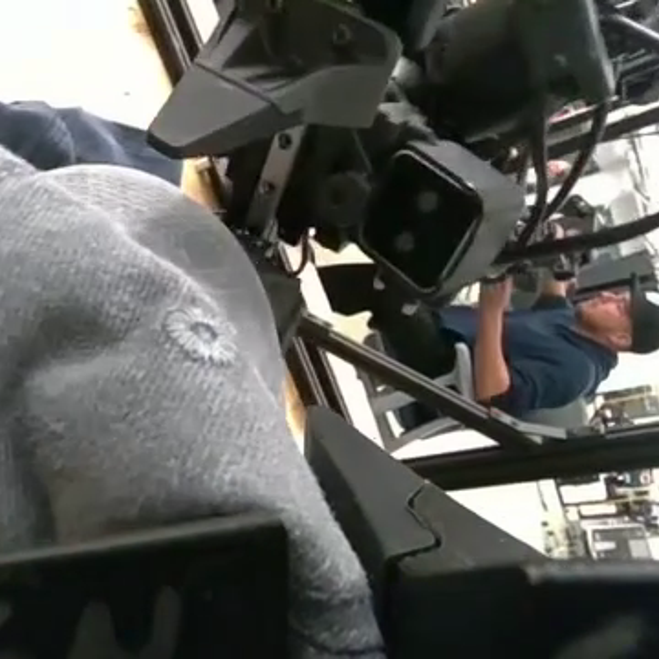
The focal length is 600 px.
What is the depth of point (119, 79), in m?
0.564
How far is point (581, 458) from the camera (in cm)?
61.3
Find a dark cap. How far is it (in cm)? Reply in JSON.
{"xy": [652, 308], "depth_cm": 162.4}
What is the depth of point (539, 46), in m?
0.239
